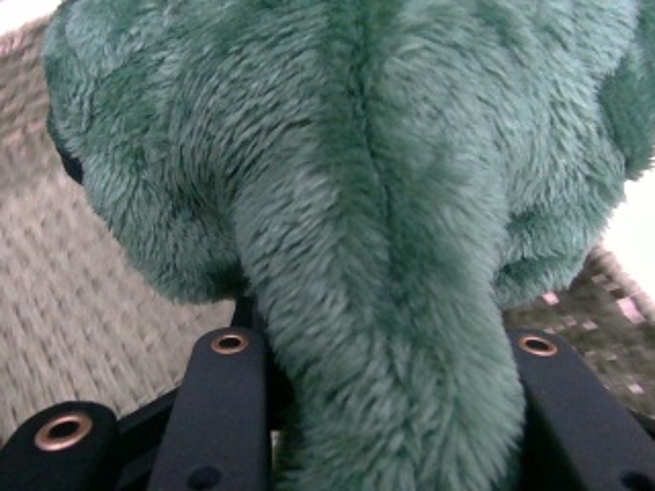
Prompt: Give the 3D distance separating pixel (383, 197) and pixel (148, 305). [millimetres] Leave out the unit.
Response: 211

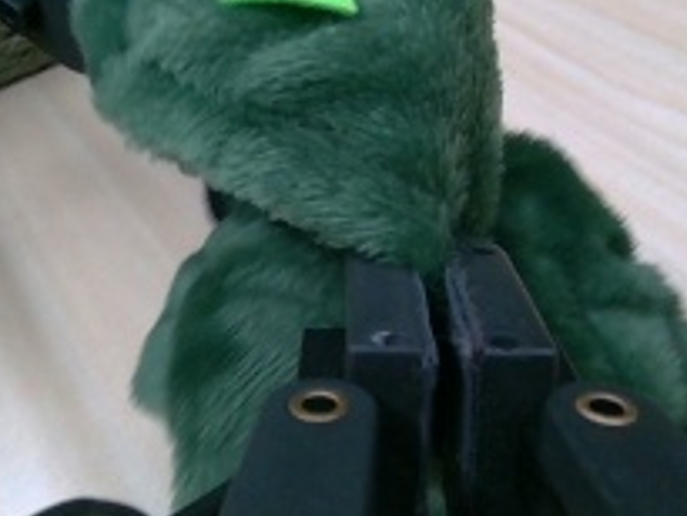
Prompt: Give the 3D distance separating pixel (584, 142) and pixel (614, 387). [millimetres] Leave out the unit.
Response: 213

